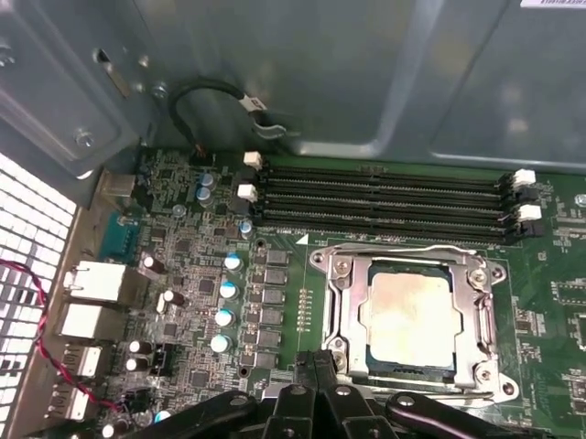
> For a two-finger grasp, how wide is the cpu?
~49mm
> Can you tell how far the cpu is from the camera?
~176mm
